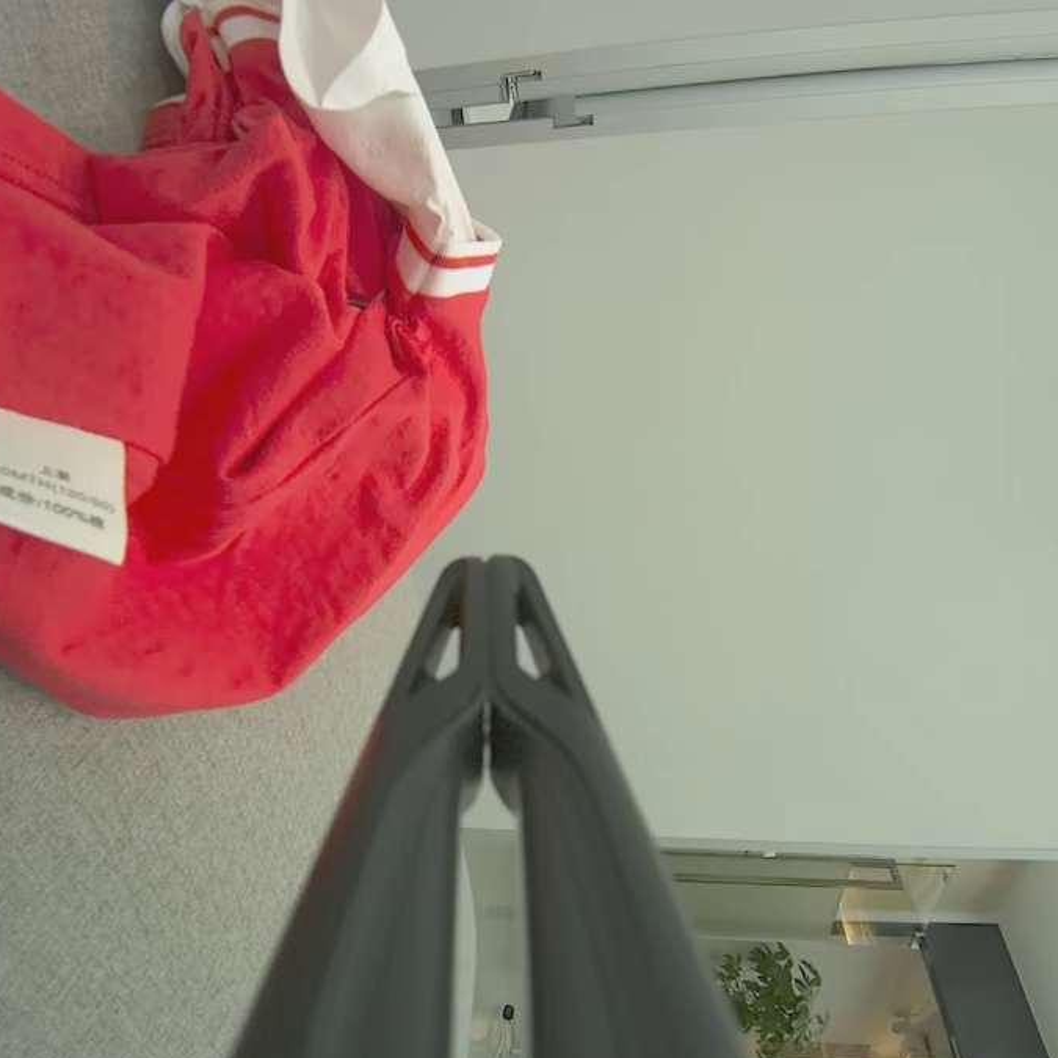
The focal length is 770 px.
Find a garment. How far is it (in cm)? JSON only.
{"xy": [144, 408], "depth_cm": 14.5}
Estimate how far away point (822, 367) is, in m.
0.70
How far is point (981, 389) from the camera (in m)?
0.69
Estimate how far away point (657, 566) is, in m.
0.84
